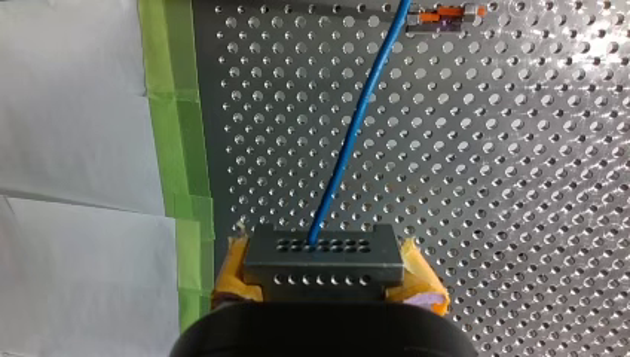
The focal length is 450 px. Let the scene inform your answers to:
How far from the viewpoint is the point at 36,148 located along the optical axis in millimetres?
459

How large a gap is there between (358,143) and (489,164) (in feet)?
0.369

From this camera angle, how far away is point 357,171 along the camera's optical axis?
0.404 m

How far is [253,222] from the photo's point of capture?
0.439 meters

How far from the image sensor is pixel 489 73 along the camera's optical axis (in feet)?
1.176

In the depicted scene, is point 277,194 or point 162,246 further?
point 162,246

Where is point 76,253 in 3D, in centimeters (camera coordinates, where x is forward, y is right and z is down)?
(49.8, -26.6, 6.9)

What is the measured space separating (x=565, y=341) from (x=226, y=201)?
350mm

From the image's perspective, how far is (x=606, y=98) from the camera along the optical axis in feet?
1.150

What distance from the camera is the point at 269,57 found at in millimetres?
383

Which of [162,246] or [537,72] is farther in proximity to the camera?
[162,246]

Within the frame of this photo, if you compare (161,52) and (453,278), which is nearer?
(161,52)

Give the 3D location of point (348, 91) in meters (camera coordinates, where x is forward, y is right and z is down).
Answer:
(0.382, 0.027, -0.085)

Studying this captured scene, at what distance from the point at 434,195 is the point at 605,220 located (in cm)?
14.3

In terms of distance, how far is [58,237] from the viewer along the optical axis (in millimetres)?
493

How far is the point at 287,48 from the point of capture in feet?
1.241

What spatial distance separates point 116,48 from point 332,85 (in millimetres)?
198

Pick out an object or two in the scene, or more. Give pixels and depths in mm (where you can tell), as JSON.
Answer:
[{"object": "perforated table", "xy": [505, 194], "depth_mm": 389}, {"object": "grey connector", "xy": [324, 258]}, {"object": "blue cable", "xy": [357, 127]}, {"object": "orange-tipped clip", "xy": [447, 14]}]
